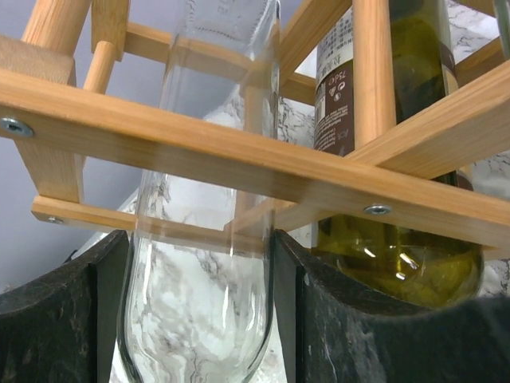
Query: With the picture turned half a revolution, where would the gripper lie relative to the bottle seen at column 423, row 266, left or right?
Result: right
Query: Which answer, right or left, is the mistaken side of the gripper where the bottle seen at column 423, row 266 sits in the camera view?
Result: left
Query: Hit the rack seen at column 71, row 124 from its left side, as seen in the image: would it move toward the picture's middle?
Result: yes
